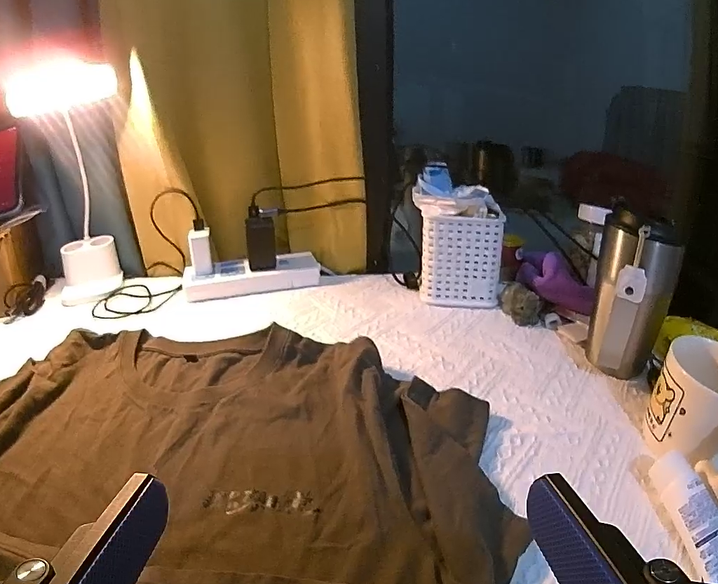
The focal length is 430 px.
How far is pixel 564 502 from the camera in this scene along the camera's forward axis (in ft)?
0.271

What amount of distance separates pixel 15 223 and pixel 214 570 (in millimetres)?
594

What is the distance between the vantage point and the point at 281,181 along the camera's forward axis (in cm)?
59.0

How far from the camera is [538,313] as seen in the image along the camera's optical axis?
1.582 ft

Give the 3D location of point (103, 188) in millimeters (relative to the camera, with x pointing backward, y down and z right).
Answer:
(-560, -170, -381)

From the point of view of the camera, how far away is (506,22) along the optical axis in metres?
0.589

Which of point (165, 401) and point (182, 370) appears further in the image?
point (182, 370)

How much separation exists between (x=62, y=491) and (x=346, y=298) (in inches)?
15.68

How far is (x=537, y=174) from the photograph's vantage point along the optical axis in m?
0.697

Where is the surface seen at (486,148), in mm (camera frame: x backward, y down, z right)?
(-671, -243, 210)

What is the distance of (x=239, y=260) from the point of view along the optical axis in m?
0.616

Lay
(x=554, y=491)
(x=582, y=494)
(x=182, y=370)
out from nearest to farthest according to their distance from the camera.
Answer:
(x=554, y=491) → (x=582, y=494) → (x=182, y=370)

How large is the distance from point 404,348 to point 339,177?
0.801 ft

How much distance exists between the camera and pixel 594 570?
2.44 inches

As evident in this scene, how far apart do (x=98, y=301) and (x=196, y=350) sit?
0.250 meters

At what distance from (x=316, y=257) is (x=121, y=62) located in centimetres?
40.1

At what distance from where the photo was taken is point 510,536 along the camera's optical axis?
0.751ft

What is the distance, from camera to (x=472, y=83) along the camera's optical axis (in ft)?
2.020

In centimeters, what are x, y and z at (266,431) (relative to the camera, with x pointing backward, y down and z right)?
(-32.5, 11.0, -7.4)

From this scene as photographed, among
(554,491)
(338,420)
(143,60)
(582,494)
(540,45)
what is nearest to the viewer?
(554,491)

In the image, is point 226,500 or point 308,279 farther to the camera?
point 308,279

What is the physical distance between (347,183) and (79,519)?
1.570 ft

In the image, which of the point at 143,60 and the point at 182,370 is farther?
the point at 143,60
